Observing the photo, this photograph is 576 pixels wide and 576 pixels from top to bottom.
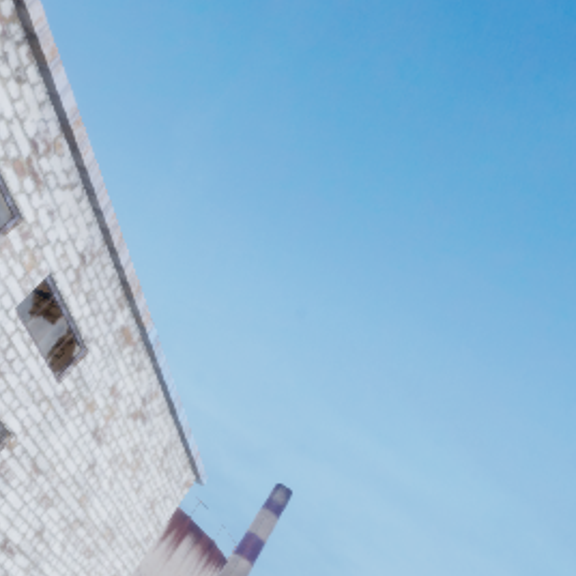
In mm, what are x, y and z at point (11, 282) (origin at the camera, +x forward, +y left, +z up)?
(13548, 5426, 150)

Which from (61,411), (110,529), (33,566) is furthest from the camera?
(110,529)

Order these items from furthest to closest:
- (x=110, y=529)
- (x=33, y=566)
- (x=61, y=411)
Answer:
(x=110, y=529)
(x=33, y=566)
(x=61, y=411)

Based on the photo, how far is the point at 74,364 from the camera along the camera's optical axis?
54.0ft

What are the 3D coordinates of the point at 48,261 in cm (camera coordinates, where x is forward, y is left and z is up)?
(1423, 496, 60)

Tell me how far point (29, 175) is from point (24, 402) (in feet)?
17.4

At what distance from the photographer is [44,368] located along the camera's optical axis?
50.6 feet

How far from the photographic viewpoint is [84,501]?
19.1m

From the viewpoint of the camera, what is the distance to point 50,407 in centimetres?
1616

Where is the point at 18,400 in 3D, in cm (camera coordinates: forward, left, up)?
(1506, 584, -239)

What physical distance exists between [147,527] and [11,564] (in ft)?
21.7

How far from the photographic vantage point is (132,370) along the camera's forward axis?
1877 centimetres

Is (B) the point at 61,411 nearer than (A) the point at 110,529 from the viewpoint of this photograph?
Yes

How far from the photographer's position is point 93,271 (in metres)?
15.7

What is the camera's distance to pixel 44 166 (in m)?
13.1

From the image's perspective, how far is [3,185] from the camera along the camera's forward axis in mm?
12564

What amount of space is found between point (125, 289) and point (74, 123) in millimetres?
4978

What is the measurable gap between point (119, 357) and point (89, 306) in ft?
7.87

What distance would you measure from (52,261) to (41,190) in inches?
66.6

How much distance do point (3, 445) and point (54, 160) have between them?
6.46 metres

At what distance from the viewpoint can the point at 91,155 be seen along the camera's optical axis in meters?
13.8
